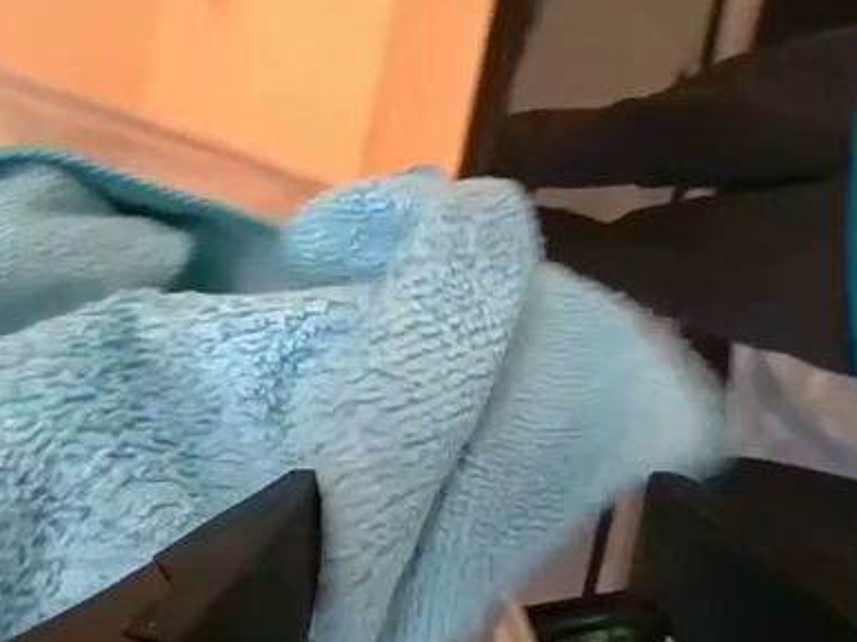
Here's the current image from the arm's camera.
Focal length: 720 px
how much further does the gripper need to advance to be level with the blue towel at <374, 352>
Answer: Approx. 0.8 centimetres
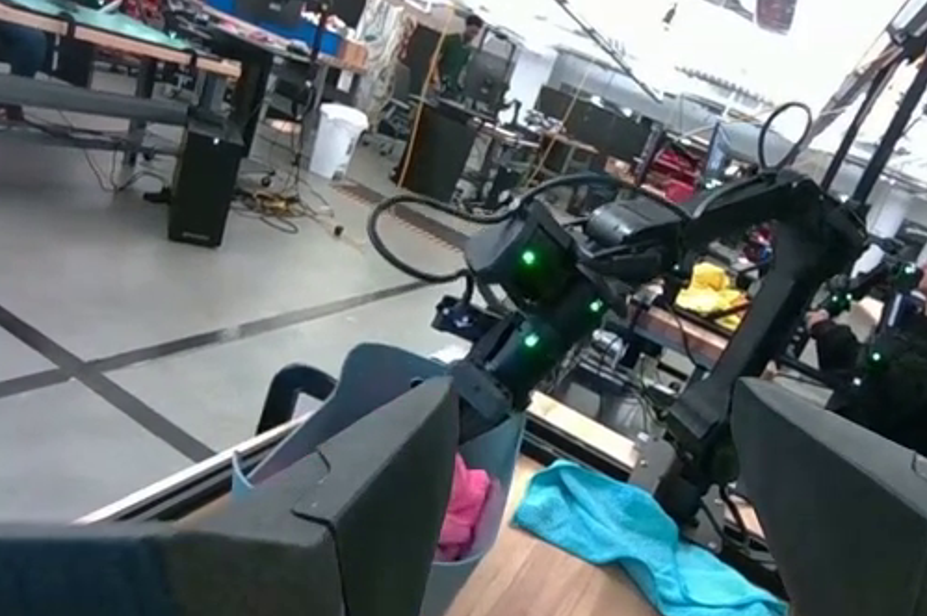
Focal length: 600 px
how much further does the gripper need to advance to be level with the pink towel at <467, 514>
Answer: Approx. 29.7 centimetres
